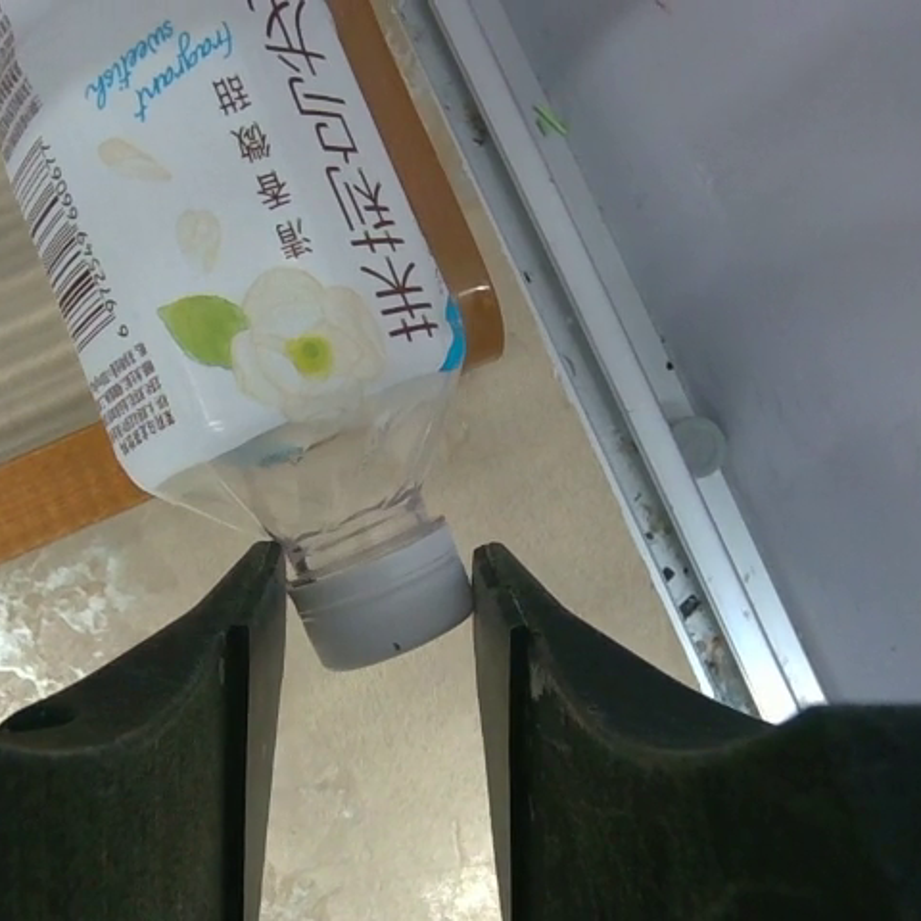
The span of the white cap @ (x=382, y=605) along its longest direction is 2.6 cm.
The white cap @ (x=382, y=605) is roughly 1.5 cm across.
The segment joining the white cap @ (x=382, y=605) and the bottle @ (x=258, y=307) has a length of 4.8 cm.
